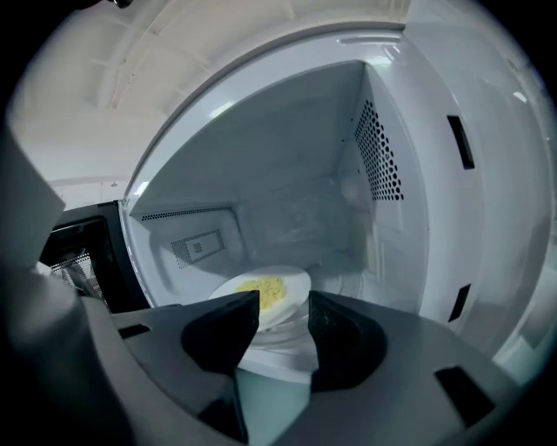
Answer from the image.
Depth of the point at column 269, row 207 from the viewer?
347 millimetres.

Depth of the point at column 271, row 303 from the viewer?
151 millimetres.

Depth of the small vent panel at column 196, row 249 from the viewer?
256 millimetres.

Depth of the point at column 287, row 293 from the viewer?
159 millimetres.

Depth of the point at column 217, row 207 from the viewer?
301 millimetres.

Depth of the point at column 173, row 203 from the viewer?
171 millimetres.

